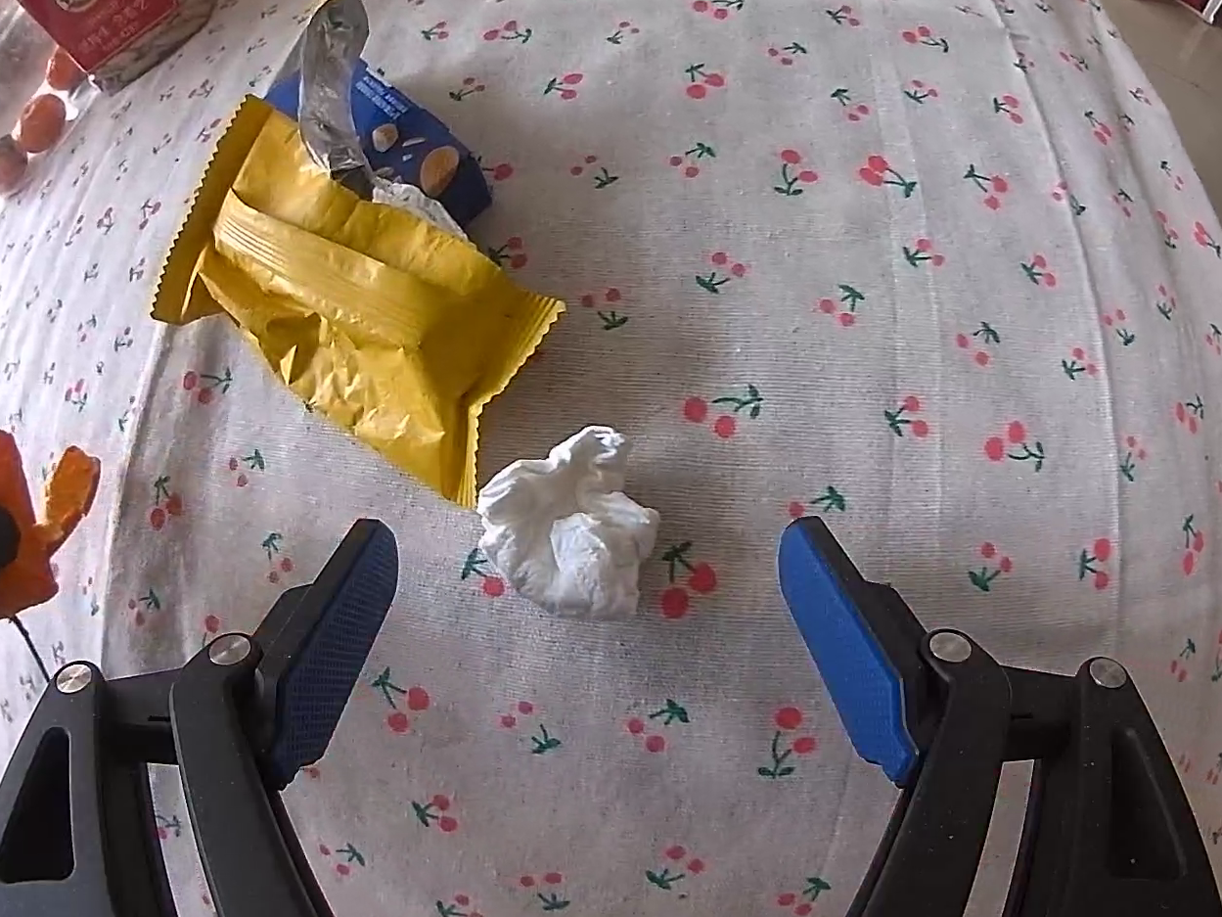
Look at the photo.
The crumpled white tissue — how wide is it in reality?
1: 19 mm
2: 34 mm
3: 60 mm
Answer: 2
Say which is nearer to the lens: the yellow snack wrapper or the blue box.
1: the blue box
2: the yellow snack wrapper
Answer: 2
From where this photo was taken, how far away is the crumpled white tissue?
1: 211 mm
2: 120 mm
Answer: 2
